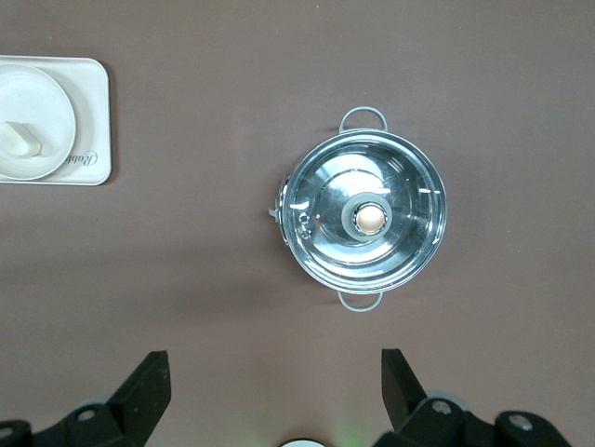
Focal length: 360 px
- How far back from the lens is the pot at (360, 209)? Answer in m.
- 0.479 m
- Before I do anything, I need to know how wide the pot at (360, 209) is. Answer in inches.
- 9.7 in
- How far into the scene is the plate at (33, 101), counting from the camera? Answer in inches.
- 25.2 in
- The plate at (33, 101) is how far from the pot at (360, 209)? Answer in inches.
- 24.2 in
